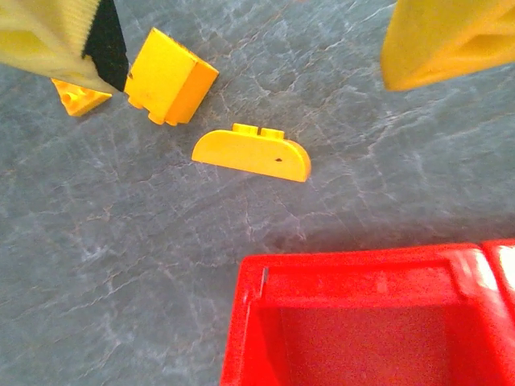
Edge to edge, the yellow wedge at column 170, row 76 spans 0.04 m.
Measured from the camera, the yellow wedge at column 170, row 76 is 0.17 m away.
